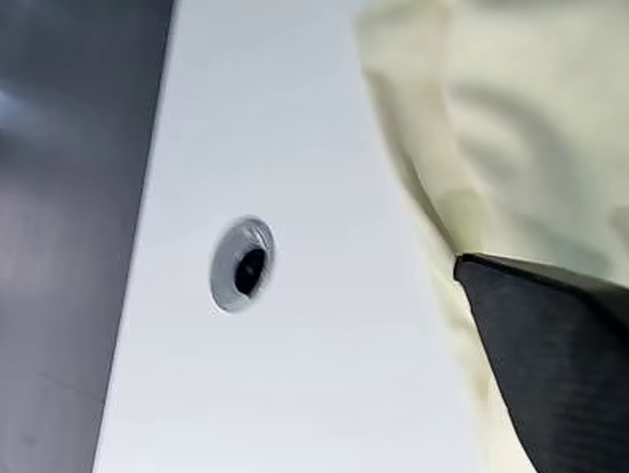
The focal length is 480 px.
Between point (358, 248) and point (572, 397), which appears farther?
point (358, 248)

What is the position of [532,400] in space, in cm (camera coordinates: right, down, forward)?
(3.2, 2.5, 7.5)

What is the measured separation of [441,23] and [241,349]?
0.23 m

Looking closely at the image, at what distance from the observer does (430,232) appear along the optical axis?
24.5 centimetres

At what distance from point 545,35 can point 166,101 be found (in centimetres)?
44.3

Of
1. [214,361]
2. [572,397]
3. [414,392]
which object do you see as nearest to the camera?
[572,397]

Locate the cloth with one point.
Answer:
[578,98]

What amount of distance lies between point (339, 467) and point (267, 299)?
0.12 meters

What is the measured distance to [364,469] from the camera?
0.22m

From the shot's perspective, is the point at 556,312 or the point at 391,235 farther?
the point at 391,235

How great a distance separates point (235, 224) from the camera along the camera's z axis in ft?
1.23

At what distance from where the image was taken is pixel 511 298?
0.08 m

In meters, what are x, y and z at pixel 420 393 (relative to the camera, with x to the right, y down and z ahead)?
(0.046, 0.070, 0.217)

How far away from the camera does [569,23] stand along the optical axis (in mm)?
234

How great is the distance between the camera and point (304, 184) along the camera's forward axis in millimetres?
330

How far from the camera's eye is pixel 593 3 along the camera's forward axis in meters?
0.23

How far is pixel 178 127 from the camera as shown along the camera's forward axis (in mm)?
515

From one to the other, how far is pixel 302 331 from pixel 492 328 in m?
0.20
